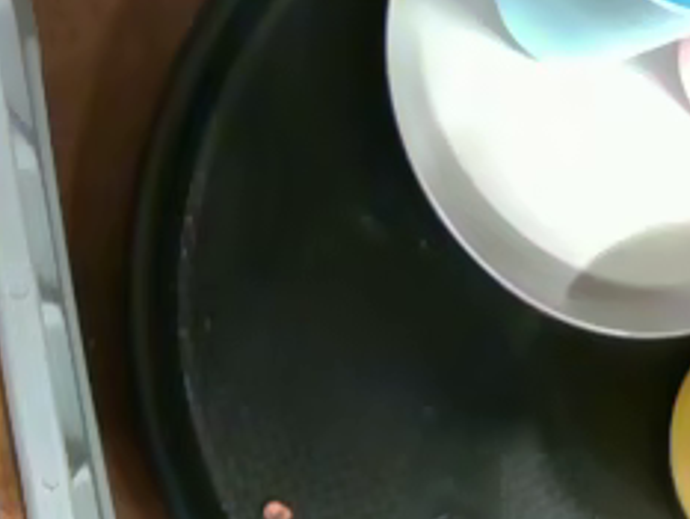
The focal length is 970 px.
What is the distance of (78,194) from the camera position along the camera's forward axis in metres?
0.307

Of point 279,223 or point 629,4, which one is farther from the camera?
point 279,223

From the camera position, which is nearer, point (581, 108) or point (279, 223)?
point (279, 223)

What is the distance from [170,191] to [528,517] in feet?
0.536

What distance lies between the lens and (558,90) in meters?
0.344

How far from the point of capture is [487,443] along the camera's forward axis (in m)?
0.327

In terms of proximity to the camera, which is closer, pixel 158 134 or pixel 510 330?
pixel 158 134

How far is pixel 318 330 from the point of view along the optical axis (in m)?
0.318

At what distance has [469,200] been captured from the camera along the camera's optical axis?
1.071ft

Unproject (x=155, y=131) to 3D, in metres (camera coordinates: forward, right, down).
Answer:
(0.299, -0.057, -0.038)

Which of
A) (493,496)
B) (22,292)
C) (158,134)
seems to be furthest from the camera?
(493,496)

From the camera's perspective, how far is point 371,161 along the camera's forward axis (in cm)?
32.8

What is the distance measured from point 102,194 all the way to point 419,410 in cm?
12.4

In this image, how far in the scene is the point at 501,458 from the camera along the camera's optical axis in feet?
1.076

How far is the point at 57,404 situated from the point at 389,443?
14.0 cm

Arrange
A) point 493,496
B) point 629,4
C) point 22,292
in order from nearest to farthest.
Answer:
point 22,292 → point 629,4 → point 493,496

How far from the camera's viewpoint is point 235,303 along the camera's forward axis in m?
0.312

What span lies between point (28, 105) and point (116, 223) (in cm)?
6.9

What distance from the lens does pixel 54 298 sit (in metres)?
0.232

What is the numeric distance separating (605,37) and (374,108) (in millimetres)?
79

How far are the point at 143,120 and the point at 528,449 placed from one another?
16.9cm

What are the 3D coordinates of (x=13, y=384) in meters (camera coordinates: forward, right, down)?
(0.201, -0.068, 0.026)

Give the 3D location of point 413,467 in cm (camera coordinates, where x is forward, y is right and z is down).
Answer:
(32.0, 2.3, 7.0)
